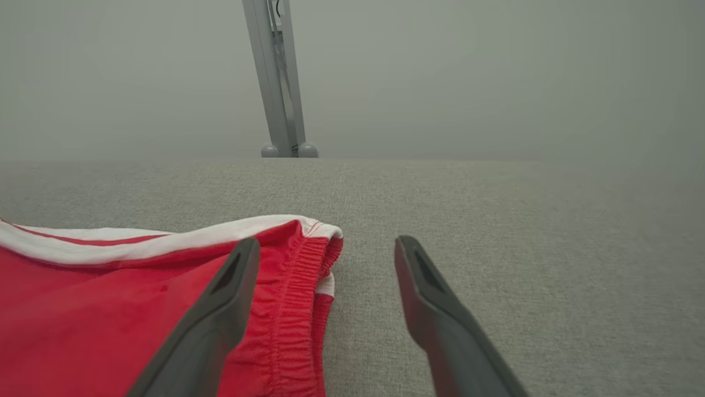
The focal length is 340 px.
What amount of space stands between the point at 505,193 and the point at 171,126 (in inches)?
25.69

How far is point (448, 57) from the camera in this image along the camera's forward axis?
0.559 metres

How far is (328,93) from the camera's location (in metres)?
0.620

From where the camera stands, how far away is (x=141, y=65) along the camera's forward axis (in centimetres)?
61.1

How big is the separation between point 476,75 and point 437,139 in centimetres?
12.4

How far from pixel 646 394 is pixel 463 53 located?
50.5cm

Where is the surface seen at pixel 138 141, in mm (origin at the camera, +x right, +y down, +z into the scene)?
(-477, -127, 714)

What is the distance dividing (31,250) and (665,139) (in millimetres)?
844

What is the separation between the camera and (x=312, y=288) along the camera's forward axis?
15.8 cm

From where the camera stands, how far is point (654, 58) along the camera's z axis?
0.519 metres

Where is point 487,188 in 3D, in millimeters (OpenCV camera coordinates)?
(122, -9, 320)

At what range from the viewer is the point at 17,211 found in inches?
11.81

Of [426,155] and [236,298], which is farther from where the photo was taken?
[426,155]

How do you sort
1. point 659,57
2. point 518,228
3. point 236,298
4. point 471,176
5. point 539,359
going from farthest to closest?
1. point 659,57
2. point 471,176
3. point 518,228
4. point 539,359
5. point 236,298

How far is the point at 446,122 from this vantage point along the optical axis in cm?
62.2

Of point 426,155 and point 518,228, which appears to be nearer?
point 518,228

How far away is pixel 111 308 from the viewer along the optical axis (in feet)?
0.572

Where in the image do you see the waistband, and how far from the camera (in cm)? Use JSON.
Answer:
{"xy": [303, 286], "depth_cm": 15.8}
